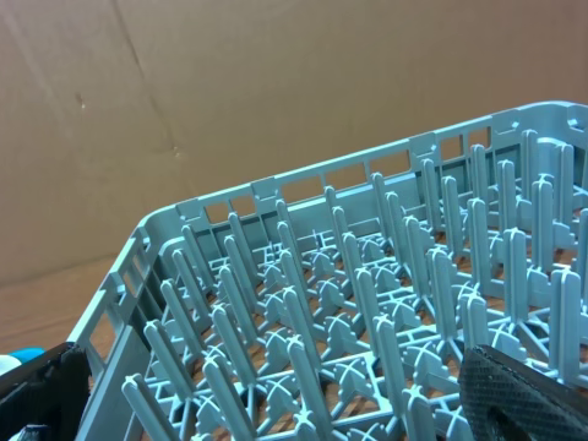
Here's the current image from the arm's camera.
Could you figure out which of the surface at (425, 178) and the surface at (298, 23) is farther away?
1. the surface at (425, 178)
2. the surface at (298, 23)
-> 2. the surface at (298, 23)
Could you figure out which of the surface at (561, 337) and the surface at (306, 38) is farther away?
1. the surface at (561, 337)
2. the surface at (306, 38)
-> 2. the surface at (306, 38)
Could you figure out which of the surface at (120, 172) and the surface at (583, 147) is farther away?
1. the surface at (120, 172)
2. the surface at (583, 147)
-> 1. the surface at (120, 172)
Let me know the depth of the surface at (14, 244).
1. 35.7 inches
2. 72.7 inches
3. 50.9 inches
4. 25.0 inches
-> 4. 25.0 inches
